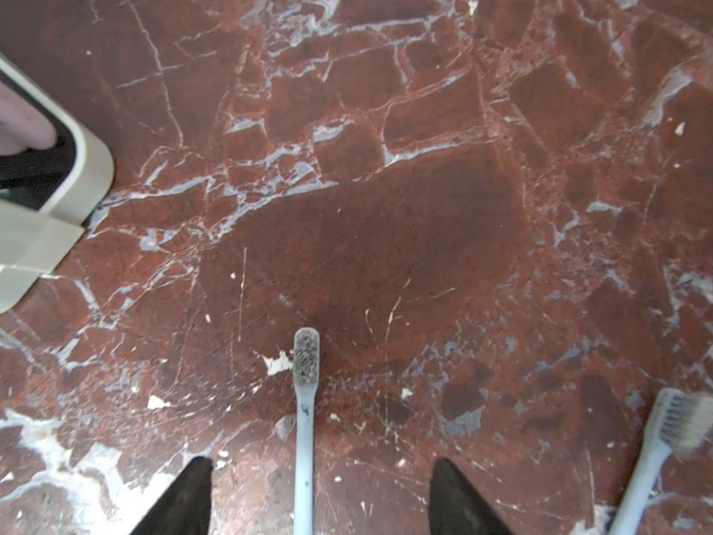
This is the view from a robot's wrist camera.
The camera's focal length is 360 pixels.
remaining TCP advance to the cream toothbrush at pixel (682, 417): 3.5 cm
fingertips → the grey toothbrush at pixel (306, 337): 5.4 cm
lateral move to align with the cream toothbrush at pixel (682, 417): right by 13.6 cm
